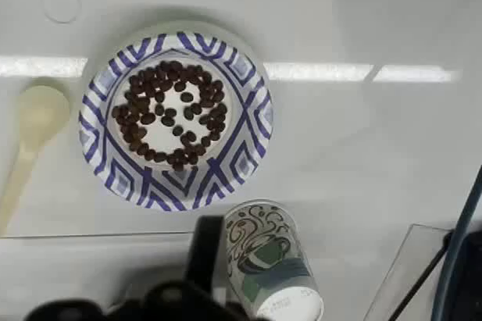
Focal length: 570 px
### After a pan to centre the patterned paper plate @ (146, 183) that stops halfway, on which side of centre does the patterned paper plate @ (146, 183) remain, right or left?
left

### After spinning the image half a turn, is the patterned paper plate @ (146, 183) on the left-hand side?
no

